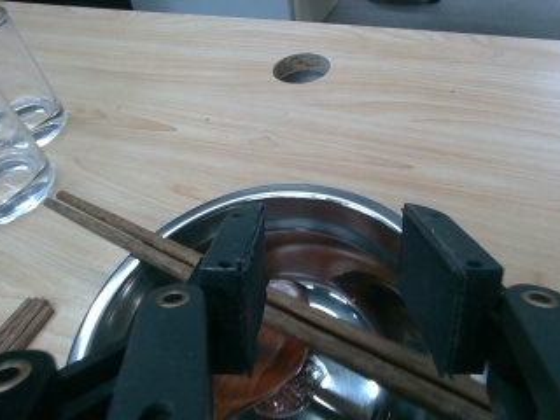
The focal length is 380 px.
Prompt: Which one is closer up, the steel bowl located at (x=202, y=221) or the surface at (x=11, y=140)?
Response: The steel bowl located at (x=202, y=221) is nearer the lens.

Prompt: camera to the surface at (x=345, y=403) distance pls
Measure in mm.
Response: Around 152 mm.

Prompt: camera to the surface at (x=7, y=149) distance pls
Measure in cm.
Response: I'd estimate 23.7 cm.

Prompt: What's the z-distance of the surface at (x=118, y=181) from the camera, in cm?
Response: Estimated at 26.5 cm.

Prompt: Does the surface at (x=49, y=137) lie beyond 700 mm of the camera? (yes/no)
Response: No

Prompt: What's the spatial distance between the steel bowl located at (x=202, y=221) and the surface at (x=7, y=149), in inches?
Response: 6.1 in or so.

